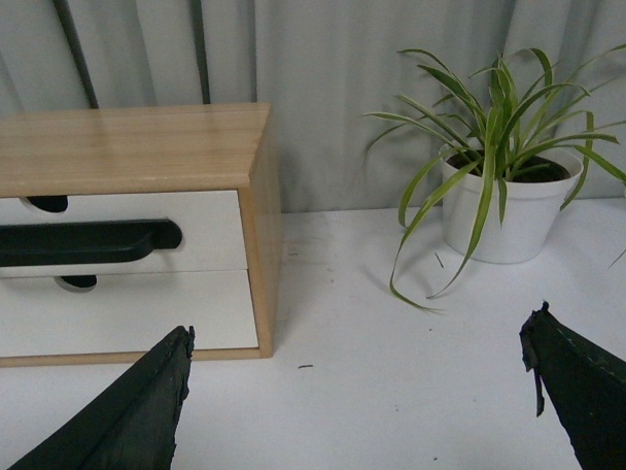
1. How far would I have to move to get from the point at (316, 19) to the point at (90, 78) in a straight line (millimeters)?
329
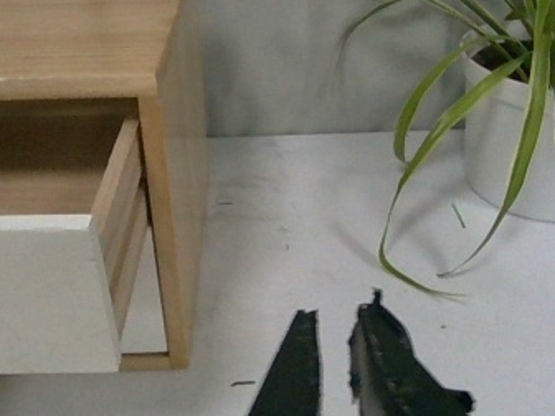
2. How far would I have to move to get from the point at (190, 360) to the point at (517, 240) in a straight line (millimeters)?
300
